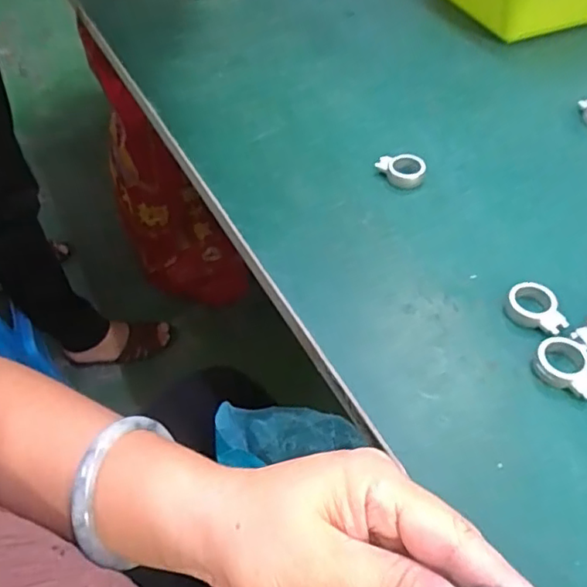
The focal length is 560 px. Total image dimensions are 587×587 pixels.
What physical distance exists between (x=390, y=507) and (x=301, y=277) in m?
0.169

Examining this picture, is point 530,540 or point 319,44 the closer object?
point 530,540

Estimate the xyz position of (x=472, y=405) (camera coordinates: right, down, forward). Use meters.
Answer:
(0.090, 0.057, 0.286)

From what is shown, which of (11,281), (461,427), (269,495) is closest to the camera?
(269,495)

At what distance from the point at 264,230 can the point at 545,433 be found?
0.661 feet

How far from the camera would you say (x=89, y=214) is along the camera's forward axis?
126.6 centimetres

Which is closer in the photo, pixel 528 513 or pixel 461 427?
pixel 528 513

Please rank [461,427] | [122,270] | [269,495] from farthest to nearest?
1. [122,270]
2. [461,427]
3. [269,495]

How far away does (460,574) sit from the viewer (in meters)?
0.188

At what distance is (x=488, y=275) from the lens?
0.339 m

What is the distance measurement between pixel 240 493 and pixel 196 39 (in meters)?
0.462

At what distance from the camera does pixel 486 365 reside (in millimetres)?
302

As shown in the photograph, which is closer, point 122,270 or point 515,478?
point 515,478

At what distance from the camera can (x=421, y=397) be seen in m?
0.288

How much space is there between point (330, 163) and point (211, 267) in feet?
2.688

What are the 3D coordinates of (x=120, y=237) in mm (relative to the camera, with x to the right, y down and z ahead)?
(-396, -127, 1271)

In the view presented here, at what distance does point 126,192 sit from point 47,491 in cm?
76.8

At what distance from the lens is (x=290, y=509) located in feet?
0.649

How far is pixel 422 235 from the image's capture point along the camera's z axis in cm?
36.0

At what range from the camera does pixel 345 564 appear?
0.188 meters

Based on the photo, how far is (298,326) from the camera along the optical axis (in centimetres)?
32.1

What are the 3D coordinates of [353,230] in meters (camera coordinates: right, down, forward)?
(0.039, -0.041, 0.365)

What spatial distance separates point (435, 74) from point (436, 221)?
18.9 cm
